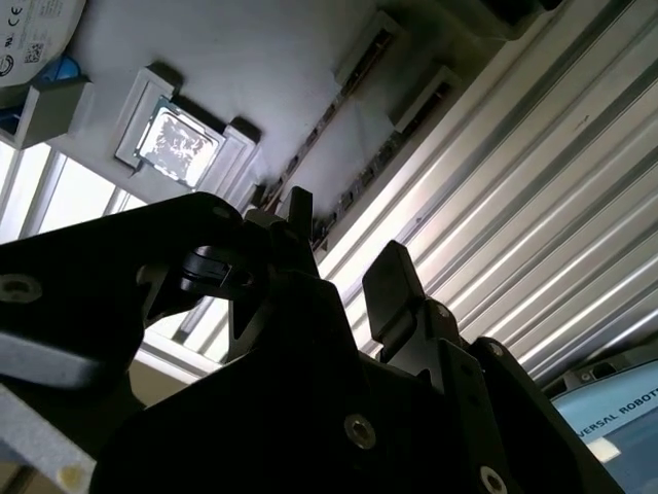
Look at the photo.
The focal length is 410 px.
The depth of the surface at column 548, row 421 is 87 millimeters.
Relative to the camera, the surface at column 469, row 376 sits at a depth of 89 millimeters.
The camera is separated from the surface at column 563, row 433 by 86 millimeters.
Relative to the surface at column 140, row 92, the surface at column 586, row 293 is further back by 75 millimeters.
